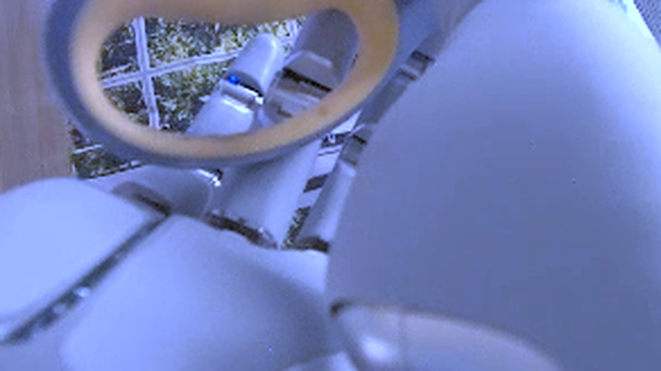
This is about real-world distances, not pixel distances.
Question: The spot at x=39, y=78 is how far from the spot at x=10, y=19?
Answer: About 70 millimetres apart.

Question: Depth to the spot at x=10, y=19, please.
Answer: Somewhere near 603 millimetres.

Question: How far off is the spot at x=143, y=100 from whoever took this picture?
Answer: Somewhere near 689 millimetres.

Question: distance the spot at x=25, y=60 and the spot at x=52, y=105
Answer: Roughly 63 millimetres.

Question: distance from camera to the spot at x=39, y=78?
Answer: Roughly 647 millimetres.

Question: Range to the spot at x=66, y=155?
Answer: Around 664 millimetres.

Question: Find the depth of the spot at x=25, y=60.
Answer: About 617 millimetres from the camera.

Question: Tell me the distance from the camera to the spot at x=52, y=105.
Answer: It's about 664 millimetres away.

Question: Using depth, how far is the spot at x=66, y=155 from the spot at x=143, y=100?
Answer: approx 106 millimetres

